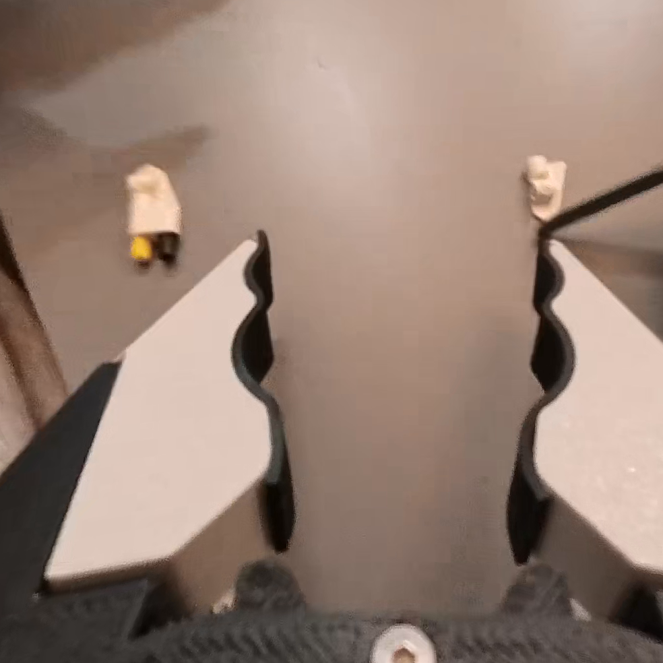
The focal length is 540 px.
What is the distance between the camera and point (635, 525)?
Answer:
about 6.3cm
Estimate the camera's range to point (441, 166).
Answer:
about 18.6cm
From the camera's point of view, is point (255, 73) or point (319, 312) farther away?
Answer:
point (255, 73)
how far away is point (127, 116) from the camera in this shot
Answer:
about 20.3cm
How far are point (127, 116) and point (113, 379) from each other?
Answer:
about 14.5cm
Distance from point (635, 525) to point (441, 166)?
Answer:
about 14.8cm
